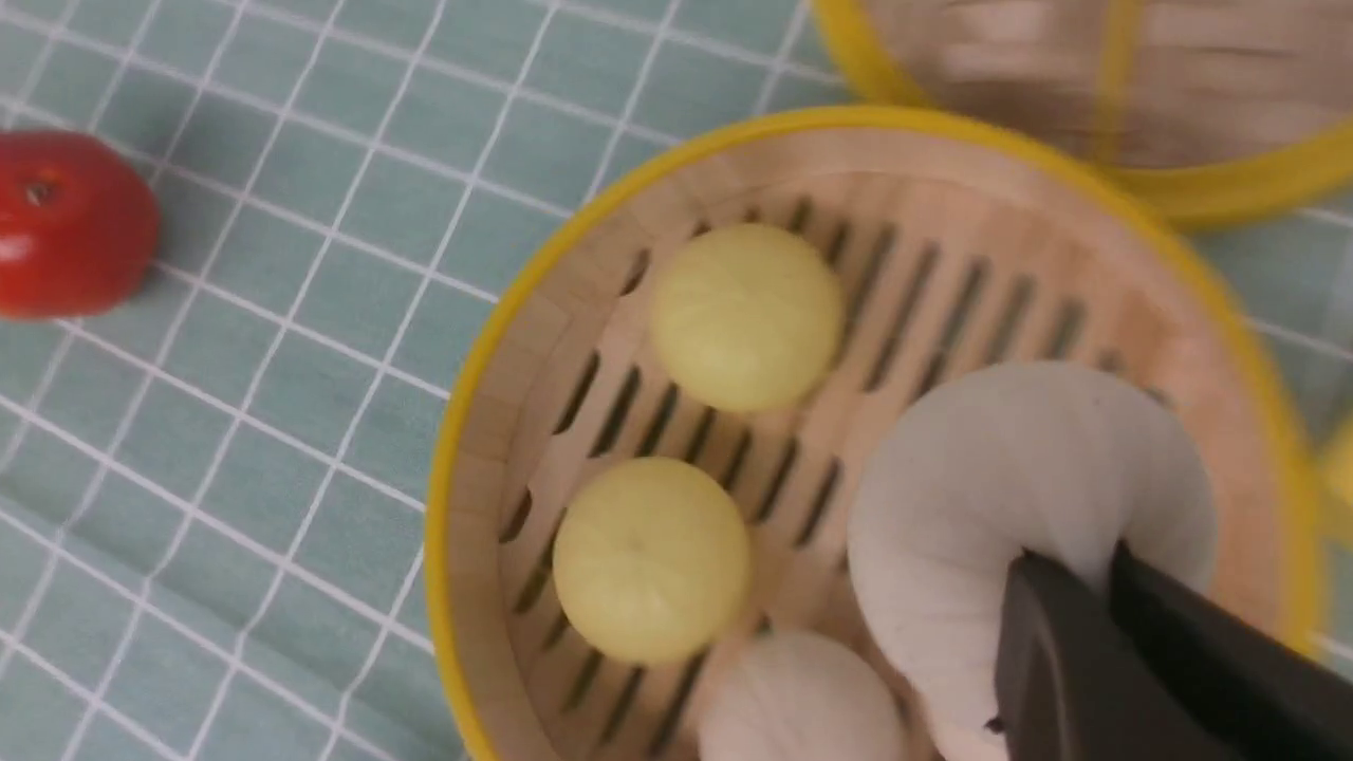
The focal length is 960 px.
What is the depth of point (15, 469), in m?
0.44
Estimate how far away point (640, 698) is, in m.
0.28
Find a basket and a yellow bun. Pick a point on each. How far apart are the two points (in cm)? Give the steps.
Basket: at (1002, 260), depth ≈ 28.8 cm
Yellow bun: at (748, 302), depth ≈ 26.6 cm
Difference across the image ≈ 7.9 cm
Depth difference = 28.8 − 26.6 = 2.2 cm
Straight-line distance = √(difference across the image² + depth difference²) = √(7.9² + 2.2²) = 8.2 cm
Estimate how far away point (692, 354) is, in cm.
26.8
